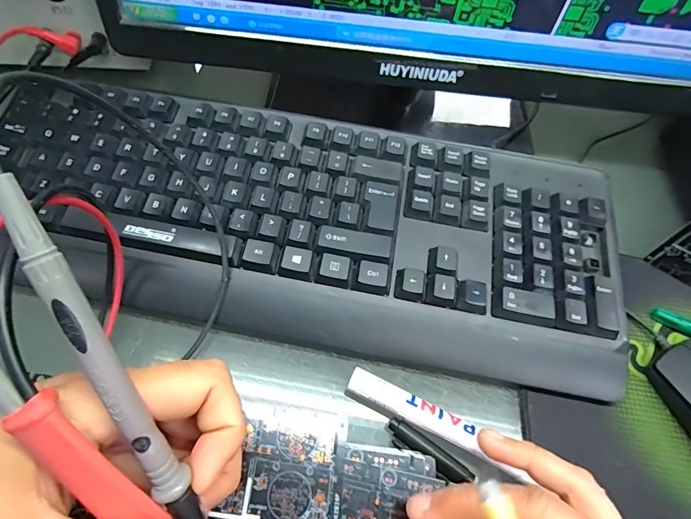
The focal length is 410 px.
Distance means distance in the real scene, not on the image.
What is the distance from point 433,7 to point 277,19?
0.100 metres

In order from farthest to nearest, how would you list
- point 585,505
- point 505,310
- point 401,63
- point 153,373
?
point 401,63
point 505,310
point 585,505
point 153,373

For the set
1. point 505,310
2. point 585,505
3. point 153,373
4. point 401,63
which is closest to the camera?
point 153,373

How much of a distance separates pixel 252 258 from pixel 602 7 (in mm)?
258

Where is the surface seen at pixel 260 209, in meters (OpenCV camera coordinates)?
(-0.056, -0.033, 0.265)

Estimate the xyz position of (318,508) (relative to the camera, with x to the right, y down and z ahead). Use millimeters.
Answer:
(-13, 110, 185)

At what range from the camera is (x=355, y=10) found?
25.8 cm

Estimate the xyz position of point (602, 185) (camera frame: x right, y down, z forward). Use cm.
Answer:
(17.8, -5.2, 29.9)

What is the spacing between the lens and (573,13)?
0.255 m

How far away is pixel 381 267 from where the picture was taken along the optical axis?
0.842 ft

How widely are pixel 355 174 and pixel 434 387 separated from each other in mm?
147

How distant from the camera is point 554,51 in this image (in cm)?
27.3

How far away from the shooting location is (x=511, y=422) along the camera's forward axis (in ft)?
0.842

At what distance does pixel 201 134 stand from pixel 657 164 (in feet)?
1.265

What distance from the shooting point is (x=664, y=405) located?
10.45 inches

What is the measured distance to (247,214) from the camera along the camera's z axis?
263 millimetres

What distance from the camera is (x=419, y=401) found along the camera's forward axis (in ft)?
0.782

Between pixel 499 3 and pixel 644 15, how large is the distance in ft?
0.284

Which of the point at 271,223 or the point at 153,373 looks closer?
the point at 153,373

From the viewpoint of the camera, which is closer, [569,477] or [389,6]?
[569,477]

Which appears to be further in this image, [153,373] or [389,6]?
[389,6]

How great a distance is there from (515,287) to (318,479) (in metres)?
0.160

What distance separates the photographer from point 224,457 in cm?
14.6
